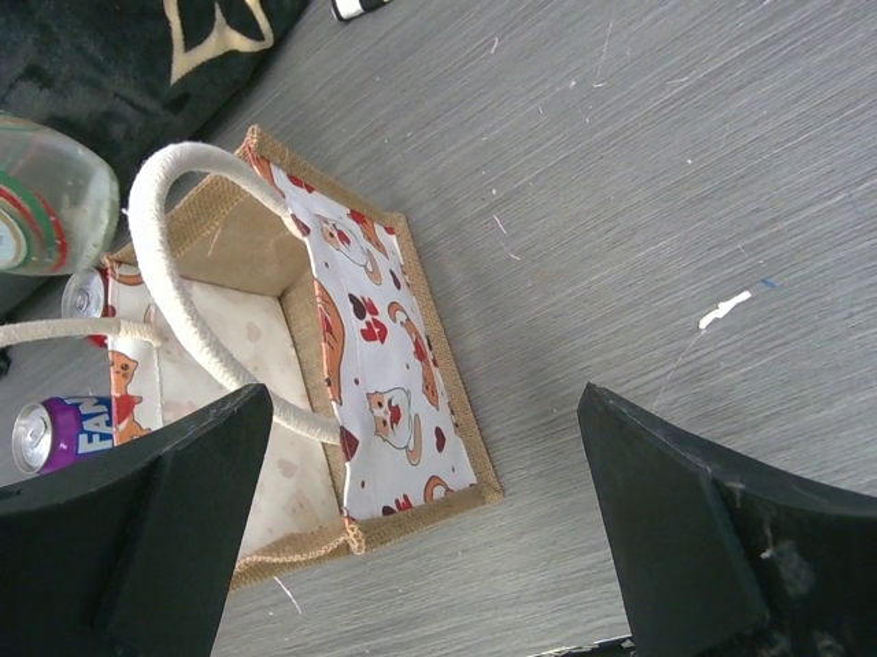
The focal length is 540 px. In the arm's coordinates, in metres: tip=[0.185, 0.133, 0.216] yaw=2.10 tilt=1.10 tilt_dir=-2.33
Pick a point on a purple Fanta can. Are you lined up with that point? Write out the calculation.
Purple Fanta can: at (59, 431)
Where the gripper would land, going straight down: (592, 408)
Gap right in the image ~ -0.370 m
Gap up in the image ~ -0.015 m
Image right, in the arm's axes = (cos(yaw), sin(yaw)) = (cos(2.10), sin(2.10)) = (-0.505, 0.863)
Image up, in the arm's axes = (-sin(yaw), cos(yaw)) = (-0.863, -0.505)
Move = gap right * image right + gap up * image up = -0.370 * (-0.505, 0.863) + (-0.015) * (-0.863, -0.505) = (0.200, -0.312) m
Target = tip + move = (0.185, 0.133) + (0.200, -0.312) = (0.385, -0.179) m
Distance to move = sqrt(0.200**2 + (-0.312)**2) = 0.371 m
Lined up (within 0.02 m)? 0.371 >= 0.02, so no
